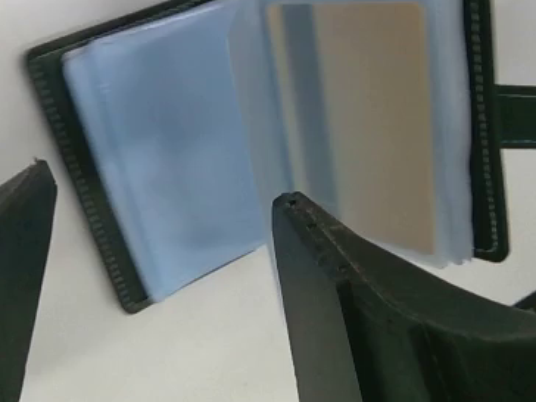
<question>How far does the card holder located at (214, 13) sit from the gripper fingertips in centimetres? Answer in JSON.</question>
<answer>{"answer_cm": 7.3}</answer>
